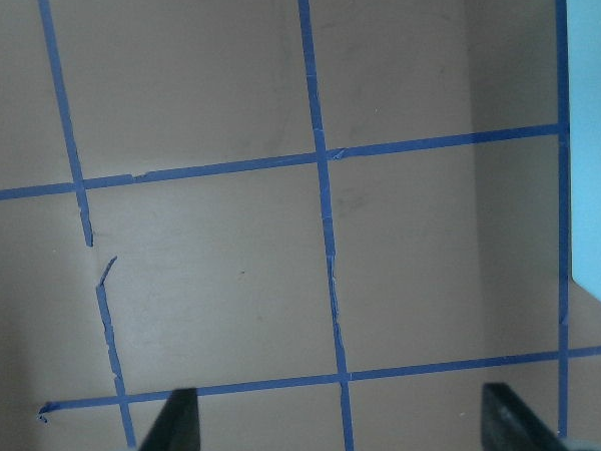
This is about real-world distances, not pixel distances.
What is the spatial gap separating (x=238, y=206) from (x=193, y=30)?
17.3cm

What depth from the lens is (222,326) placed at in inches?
19.77

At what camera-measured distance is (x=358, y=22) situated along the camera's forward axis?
438mm

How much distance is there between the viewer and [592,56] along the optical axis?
0.399m

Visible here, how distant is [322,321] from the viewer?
49.9 cm

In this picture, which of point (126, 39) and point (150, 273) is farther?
point (150, 273)

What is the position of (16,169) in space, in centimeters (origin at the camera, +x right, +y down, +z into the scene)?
(-28.7, -5.6, 47.1)

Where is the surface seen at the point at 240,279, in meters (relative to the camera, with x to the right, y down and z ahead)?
(-0.063, 0.056, 0.491)

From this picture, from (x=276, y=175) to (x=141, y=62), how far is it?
16.8cm

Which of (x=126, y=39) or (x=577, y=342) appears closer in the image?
(x=126, y=39)

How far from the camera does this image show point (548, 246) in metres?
0.478

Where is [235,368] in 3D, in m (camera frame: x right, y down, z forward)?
(-0.071, 0.157, 0.512)

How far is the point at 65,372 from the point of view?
0.516m

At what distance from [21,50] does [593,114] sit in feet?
1.748

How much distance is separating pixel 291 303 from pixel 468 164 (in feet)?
0.751

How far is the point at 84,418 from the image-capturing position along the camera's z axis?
20.75 inches

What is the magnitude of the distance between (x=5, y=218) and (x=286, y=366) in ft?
1.092

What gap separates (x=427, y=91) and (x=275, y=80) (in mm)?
146

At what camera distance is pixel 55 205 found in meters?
0.478

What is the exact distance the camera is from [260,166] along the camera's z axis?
1.532 ft

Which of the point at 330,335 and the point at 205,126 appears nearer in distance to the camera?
the point at 205,126
